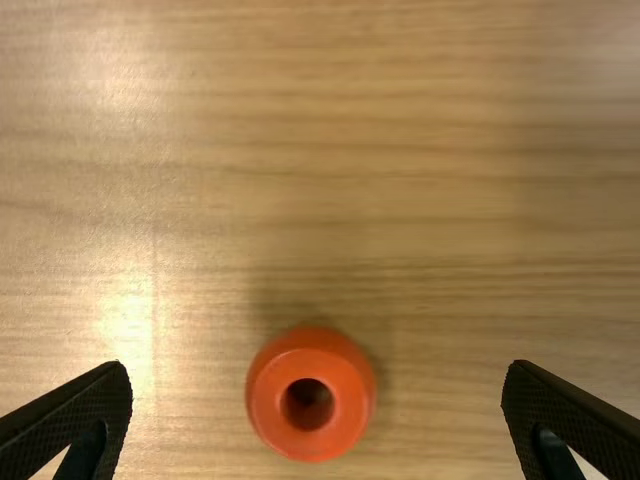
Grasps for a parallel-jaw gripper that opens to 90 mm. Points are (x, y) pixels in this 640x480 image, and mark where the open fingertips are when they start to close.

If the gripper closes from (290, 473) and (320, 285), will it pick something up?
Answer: Yes

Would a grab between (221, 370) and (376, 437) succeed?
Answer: Yes

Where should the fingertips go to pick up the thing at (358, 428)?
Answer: [[221, 373], [405, 390]]

